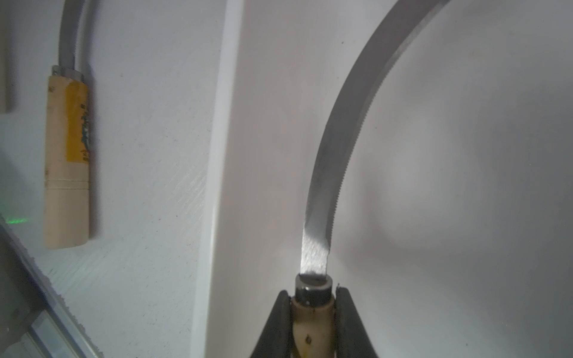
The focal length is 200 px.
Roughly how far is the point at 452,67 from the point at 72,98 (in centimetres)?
27.3

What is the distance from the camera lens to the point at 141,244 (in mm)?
161

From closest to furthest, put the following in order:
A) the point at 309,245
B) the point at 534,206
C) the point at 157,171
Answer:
1. the point at 309,245
2. the point at 534,206
3. the point at 157,171

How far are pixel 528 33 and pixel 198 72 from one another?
0.213 meters

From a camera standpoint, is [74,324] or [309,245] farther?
[74,324]

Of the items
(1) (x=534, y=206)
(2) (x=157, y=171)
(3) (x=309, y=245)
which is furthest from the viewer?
(2) (x=157, y=171)

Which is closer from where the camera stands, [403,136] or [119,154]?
[403,136]

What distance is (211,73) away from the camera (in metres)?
0.150

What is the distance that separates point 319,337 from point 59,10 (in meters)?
0.280

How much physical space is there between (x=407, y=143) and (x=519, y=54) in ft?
0.256

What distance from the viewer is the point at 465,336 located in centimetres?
12.4

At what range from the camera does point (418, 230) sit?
0.418ft

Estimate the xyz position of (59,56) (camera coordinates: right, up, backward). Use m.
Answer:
(-0.193, 0.098, -0.164)

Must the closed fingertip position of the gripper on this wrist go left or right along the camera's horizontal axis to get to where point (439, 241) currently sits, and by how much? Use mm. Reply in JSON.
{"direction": "right", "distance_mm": 84}

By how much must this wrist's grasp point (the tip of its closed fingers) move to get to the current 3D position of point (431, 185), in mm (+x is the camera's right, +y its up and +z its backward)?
(79, 51, -31)

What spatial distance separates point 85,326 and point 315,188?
23.7cm

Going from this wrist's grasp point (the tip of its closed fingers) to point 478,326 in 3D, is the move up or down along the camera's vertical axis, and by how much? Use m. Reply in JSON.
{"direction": "down", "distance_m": 0.030}

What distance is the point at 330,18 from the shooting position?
12.9 cm

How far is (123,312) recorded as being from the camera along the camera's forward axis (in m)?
0.165

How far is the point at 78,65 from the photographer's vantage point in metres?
0.169

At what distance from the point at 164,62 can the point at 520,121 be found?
24.4 cm

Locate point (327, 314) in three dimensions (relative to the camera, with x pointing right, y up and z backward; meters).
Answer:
(0.011, -0.045, -0.076)

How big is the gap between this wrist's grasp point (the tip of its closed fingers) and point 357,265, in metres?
0.053

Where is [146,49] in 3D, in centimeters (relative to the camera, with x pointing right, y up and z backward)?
(-12.0, 10.1, -15.9)

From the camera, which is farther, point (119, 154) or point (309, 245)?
point (119, 154)

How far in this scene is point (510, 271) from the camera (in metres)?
0.120

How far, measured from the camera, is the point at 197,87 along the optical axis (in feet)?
0.498
